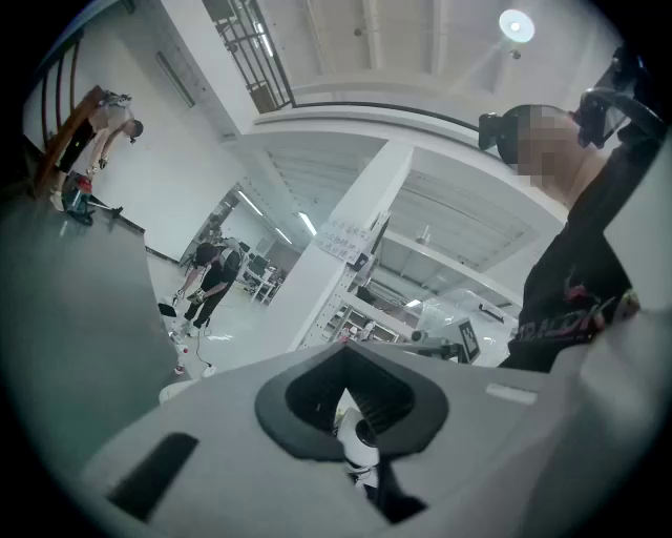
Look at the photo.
<question>How much distance lies between point column 334, row 287 and point column 276, row 162, point to point?
A: 29.09 metres
B: 13.67 metres
C: 6.43 metres
D: 3.02 metres</question>
<answer>D: 3.02 metres</answer>
<question>please estimate depth for point column 434, row 239
A: 1.10 metres
B: 0.56 metres
C: 2.16 metres
D: 0.29 metres</question>
<answer>C: 2.16 metres</answer>
<question>Please report the distance between the lens and point column 207, row 204.
A: 1.07 metres
B: 2.96 metres
C: 1.78 metres
D: 0.65 metres</question>
<answer>B: 2.96 metres</answer>
